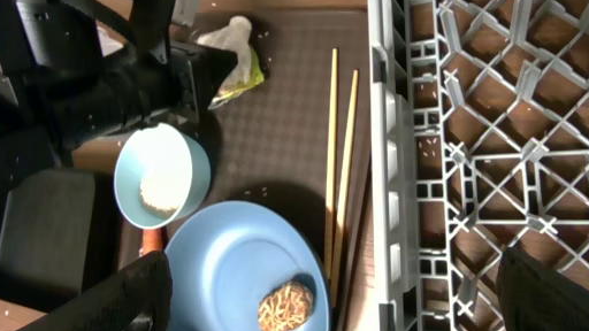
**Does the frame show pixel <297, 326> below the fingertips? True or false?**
true

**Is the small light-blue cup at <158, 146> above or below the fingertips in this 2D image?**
above

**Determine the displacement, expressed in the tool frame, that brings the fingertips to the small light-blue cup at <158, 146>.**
216 mm left / 116 mm down / 331 mm forward

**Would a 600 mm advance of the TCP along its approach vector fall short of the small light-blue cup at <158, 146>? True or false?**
false

